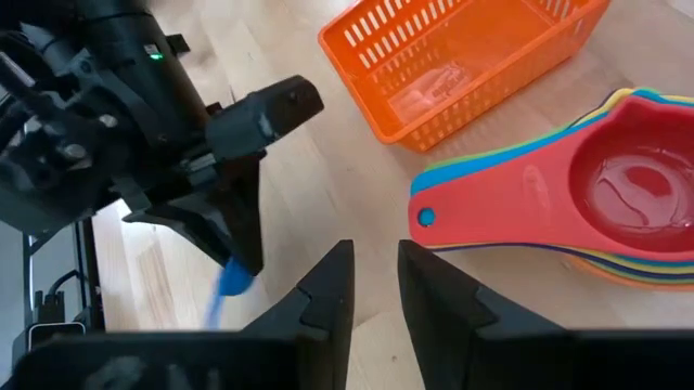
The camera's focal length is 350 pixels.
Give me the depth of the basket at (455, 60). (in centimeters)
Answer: 26.4
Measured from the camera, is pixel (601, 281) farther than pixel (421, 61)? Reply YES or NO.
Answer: NO
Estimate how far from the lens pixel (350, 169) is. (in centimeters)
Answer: 27.7
